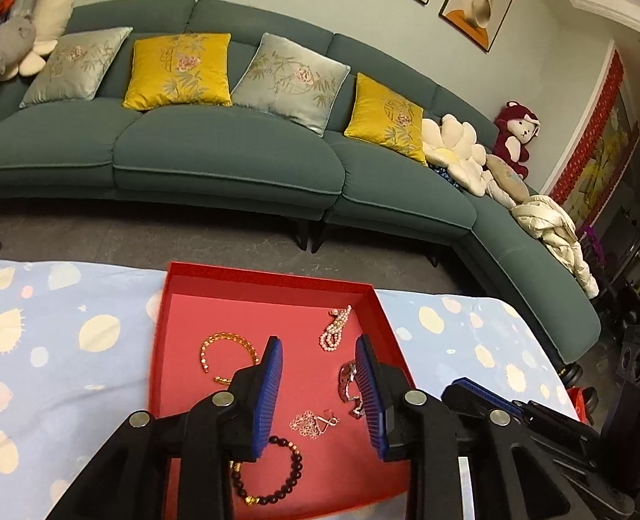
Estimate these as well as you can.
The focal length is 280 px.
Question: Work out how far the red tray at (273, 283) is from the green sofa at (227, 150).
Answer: ~22.2 in

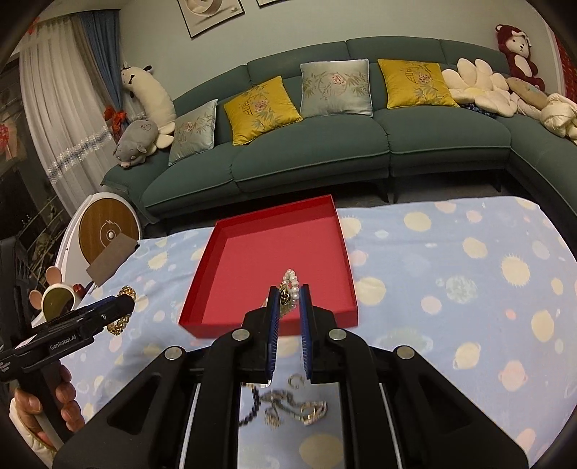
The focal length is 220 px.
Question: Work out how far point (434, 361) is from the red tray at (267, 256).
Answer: ~12.4 in

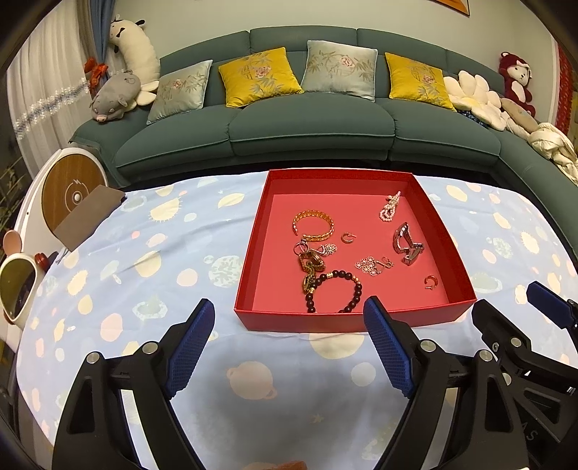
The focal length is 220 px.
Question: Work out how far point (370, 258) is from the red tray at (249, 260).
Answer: ~5.9 in

